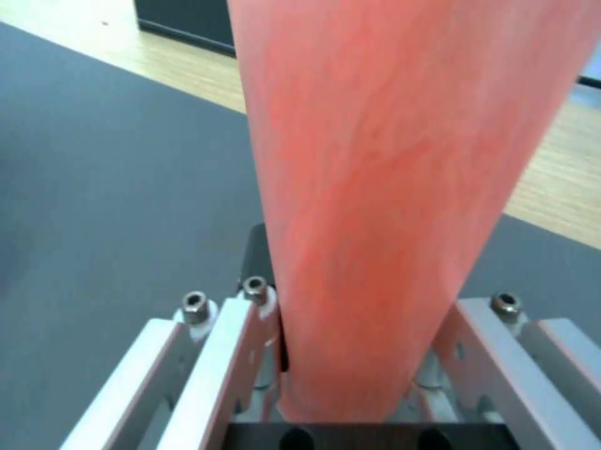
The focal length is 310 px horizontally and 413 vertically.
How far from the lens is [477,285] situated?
167 millimetres

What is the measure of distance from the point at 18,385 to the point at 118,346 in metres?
0.04

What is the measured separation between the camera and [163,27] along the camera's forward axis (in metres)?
0.37

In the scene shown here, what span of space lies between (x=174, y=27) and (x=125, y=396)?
387 millimetres

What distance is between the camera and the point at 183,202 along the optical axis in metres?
0.20

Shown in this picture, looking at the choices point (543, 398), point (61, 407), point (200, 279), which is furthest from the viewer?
point (200, 279)

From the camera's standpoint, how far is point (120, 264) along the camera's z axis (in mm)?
164

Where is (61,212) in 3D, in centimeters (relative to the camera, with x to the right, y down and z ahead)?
(-14.5, -0.5, 18.1)

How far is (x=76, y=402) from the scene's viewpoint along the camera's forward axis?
0.12m

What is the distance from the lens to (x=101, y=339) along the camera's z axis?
14.0cm

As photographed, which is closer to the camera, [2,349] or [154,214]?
[2,349]

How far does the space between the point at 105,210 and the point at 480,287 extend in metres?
0.22

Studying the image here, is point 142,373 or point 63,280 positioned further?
point 63,280

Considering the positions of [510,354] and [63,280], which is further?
[63,280]

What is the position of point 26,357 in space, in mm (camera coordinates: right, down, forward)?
(-121, 44, 132)

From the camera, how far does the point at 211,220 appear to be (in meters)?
0.19

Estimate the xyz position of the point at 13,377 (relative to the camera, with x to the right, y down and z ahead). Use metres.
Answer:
(-0.122, 0.049, 0.128)

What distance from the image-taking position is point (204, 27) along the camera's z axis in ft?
1.16

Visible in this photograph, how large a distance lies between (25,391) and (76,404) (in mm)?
22

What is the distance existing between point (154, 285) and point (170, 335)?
0.10 meters

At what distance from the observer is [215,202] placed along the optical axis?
0.645 feet

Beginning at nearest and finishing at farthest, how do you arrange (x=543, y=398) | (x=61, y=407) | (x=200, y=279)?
(x=543, y=398) → (x=61, y=407) → (x=200, y=279)

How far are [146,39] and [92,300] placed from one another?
30.2cm
